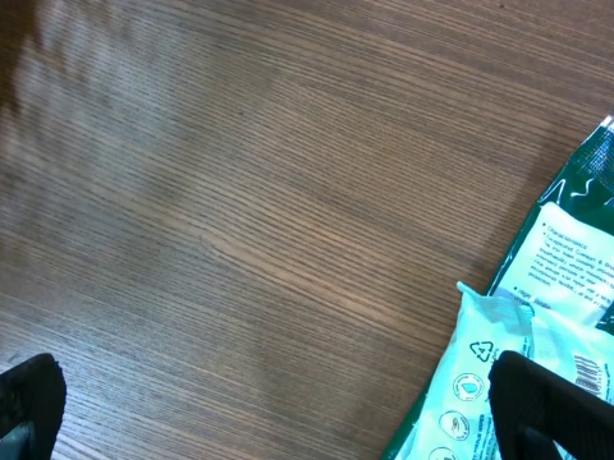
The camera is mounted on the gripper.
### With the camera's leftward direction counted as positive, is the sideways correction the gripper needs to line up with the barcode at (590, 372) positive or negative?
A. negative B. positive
A.

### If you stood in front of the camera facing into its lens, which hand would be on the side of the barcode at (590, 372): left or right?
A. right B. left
B.

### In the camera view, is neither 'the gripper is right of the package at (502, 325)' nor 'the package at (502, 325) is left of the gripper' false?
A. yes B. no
B.

